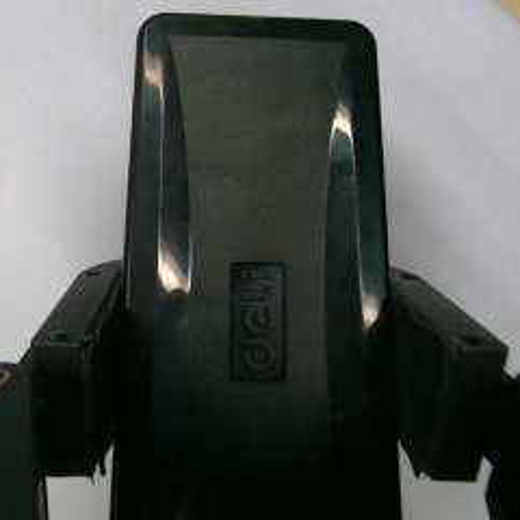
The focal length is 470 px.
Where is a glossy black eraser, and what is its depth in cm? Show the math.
Position in the image: (254, 250)
Edges: (124, 266), (386, 266)
Span in pixels = 386 - 124 = 262 px
Real span ~ 4.3 cm
Distance = focal length * real span / span in pixels = 470 * 4.3 / 262 = 7.7 cm
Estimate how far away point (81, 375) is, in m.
0.062
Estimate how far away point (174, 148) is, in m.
0.081
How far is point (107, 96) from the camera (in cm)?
16.6
